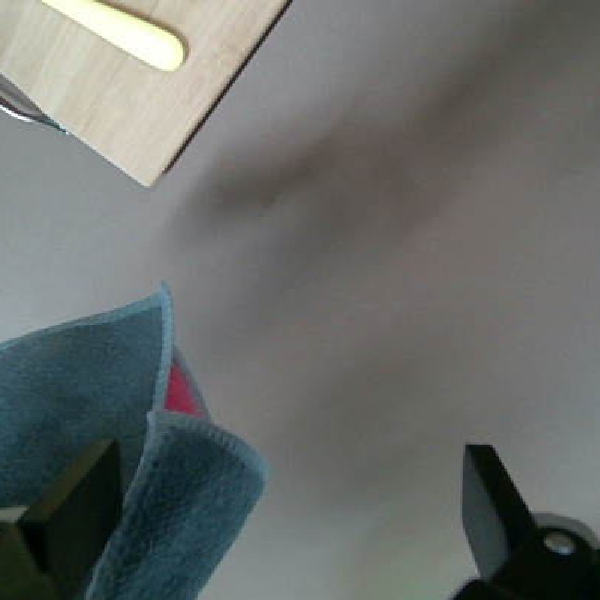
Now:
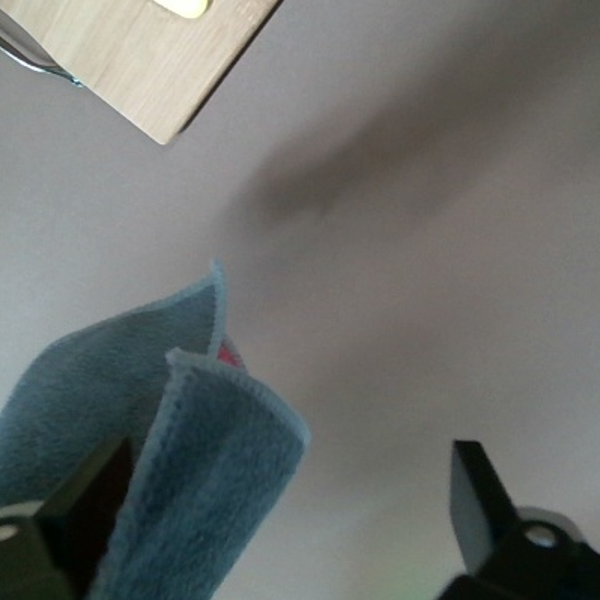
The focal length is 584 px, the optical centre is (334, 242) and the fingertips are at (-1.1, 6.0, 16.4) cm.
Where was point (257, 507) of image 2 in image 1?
[224, 548]
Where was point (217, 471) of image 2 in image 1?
[191, 522]
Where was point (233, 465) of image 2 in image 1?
[206, 515]
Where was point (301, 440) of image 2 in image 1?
[264, 482]
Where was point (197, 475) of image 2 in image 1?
[172, 528]
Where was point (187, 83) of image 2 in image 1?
[168, 129]
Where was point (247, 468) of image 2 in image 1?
[218, 516]
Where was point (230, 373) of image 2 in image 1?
[206, 429]
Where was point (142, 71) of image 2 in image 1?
[125, 119]
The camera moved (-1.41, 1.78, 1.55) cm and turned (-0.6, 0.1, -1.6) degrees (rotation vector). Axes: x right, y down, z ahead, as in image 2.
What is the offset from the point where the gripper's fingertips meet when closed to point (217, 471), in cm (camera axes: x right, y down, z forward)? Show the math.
Same point in image 1: (191, 522)
Lens distortion: small
Without the rotation = (191, 522) rotated by (0.6, -0.1, 1.6) degrees = (183, 511)
Parallax in y = 511 - 471 = 40 px
Pixels from centre = 511 - 242 = 269 px
Depth = (focal length · move down - pixels from centre · move ahead) / parallax = (584 · 1.78 - 269 · 1.55) / 40 = (1039.52 - 416.95) / 40 = 622.57 / 40 = 15.6 cm
Right of the camera = (x - centre x) · depth / focal length = (217 - 334) · 15.6 / 584 = -3.1 cm
Down from the camera = (y - centre y) · depth / focal length = (471 - 242) · 15.6 / 584 = 6.1 cm
From the fingertips = (right, down, depth) - fingertips = (-3.1, 6.1, 15.6) - (-1.1, 6.0, 16.4) = (-2.0, 0.1, -0.8) cm
Between the fingers? maybe
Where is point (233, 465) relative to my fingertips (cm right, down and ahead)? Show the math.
Same point in image 1: (206, 515)
Lens distortion: small
Without the rotation = (206, 515) rotated by (0.6, -0.1, 1.6) degrees = (198, 504)
Parallax in y = 504 - 465 = 39 px
Pixels from centre = 504 - 242 = 262 px
Depth = (focal length · move down - pixels from centre · move ahead) / parallax = (584 · 1.78 - 262 · 1.55) / 39 = (1039.52 - 406.1) / 39 = 633.42 / 39 = 16.2 cm
Right of the camera = (x - centre x) · depth / focal length = (233 - 334) · 16.2 / 584 = -2.8 cm
Down from the camera = (y - centre y) · depth / focal length = (465 - 242) · 16.2 / 584 = 6.2 cm
From the fingertips = (right, down, depth) - fingertips = (-2.8, 6.2, 16.2) - (-1.1, 6.0, 16.4) = (-1.7, 0.2, -0.2) cm
Between the fingers? yes
